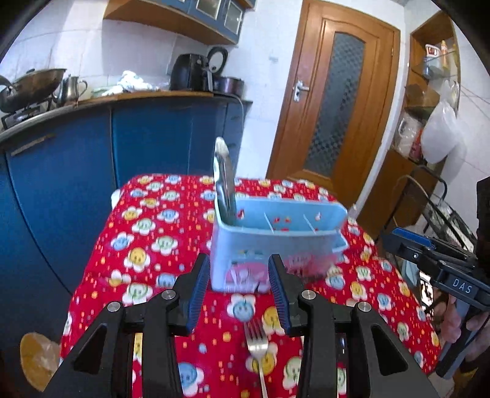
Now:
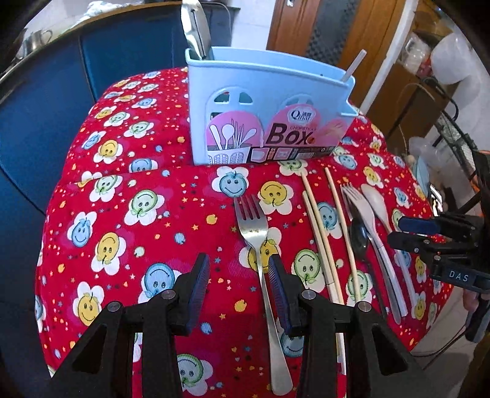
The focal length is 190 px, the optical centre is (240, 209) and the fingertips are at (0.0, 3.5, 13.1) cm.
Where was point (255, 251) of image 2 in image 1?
[258, 360]
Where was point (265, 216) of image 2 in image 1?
[266, 336]
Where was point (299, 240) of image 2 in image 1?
[291, 351]
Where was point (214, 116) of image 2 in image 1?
[234, 264]
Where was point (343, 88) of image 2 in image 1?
[334, 237]
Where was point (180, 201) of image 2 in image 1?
[202, 322]
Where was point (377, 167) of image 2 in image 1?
[363, 279]
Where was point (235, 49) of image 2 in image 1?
[252, 200]
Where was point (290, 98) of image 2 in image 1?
[292, 251]
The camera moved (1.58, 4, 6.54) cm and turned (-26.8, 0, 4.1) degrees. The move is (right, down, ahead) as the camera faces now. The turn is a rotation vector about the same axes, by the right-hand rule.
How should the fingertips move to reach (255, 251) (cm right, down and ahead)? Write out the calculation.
Same point in image 1: (258, 360)
Lens distortion: too large to triangulate
Depth ≈ 14.4 cm
Right of the camera = (x − centre x) × depth / focal length = (255 − 240) × 14.4 / 190 = 1.1 cm
Down from the camera = (y − centre y) × depth / focal length = (251 − 209) × 14.4 / 190 = 3.2 cm
From the fingertips = (right, down, depth) − fingertips = (1.1, 3.2, 14.4) − (0.0, 3.5, 13.1) = (1.1, -0.3, 1.3) cm
Is that point where the fingertips would close? maybe
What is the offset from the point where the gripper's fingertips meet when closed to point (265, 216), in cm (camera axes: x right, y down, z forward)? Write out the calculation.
Same point in image 1: (266, 336)
Lens distortion: too large to triangulate
Depth ≈ 15.5 cm
Right of the camera = (x − centre x) × depth / focal length = (265 − 240) × 15.5 / 190 = 2.0 cm
Down from the camera = (y − centre y) × depth / focal length = (216 − 209) × 15.5 / 190 = 0.6 cm
From the fingertips = (right, down, depth) − fingertips = (2.0, 0.6, 15.5) − (0.0, 3.5, 13.1) = (2.0, -2.9, 2.4) cm
Is that point where the fingertips would close? no
